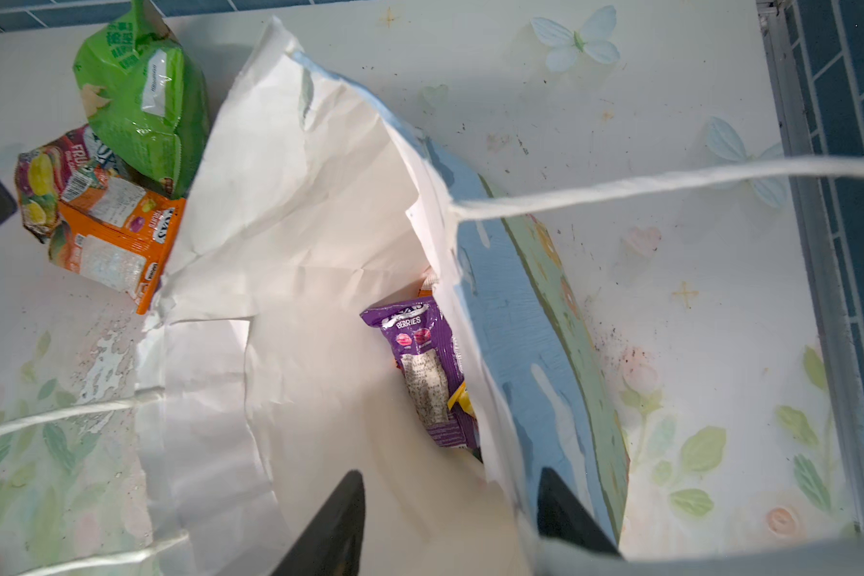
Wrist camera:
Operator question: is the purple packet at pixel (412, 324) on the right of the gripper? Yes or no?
no
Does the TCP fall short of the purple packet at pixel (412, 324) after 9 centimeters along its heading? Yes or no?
yes
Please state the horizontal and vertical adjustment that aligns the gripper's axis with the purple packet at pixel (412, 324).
left 2.6 centimeters, then down 5.9 centimeters
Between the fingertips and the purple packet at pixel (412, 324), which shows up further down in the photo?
the fingertips
